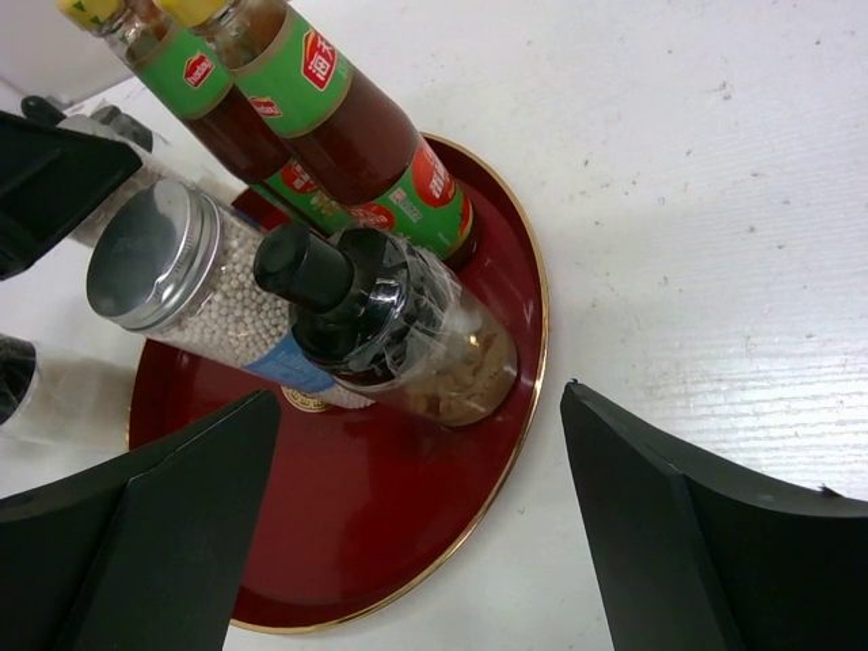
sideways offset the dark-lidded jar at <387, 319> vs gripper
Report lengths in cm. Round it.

About 1 centimeter left, I think.

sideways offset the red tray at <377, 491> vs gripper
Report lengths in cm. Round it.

About 3 centimeters left, I think.

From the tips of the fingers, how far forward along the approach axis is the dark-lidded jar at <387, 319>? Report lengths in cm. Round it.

4 centimeters in the pointing direction.

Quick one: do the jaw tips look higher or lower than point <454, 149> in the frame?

The jaw tips are lower in the frame.

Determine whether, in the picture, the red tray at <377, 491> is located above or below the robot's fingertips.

In the picture, the red tray at <377, 491> is below the robot's fingertips.

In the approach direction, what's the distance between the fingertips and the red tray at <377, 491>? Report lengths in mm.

Roughly 37 millimeters.

